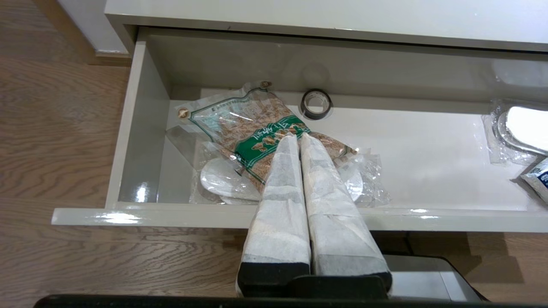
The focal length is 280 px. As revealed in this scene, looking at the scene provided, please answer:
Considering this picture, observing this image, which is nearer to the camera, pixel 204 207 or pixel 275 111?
pixel 204 207

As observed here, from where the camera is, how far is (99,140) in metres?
0.973

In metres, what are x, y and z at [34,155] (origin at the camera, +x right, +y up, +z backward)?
(-0.818, 0.012, -0.942)

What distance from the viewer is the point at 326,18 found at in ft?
1.388

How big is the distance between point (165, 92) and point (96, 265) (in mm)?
630

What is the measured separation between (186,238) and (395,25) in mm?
798

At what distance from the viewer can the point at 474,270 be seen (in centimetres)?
92.7

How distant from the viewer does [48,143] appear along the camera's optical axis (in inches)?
37.69

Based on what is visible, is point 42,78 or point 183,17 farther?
point 42,78

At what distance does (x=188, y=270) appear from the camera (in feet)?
2.807

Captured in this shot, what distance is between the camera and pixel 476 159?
0.610 meters

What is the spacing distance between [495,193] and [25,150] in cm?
137.1

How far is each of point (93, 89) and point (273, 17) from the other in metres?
0.919

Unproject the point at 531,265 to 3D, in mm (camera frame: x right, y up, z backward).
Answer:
(870, -365, -946)

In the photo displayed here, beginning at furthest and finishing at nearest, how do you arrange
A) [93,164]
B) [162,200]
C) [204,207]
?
[93,164], [162,200], [204,207]

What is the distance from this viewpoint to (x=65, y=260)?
2.769 ft

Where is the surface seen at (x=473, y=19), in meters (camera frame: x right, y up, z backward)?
(0.321, 0.226, -0.449)

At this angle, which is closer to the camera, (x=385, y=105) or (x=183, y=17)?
(x=183, y=17)

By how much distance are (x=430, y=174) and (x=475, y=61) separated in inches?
9.05

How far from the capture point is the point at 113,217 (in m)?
0.345

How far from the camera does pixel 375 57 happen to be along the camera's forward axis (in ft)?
1.603

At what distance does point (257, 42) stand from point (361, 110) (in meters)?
0.292

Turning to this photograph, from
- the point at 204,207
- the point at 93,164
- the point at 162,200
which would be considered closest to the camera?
the point at 204,207
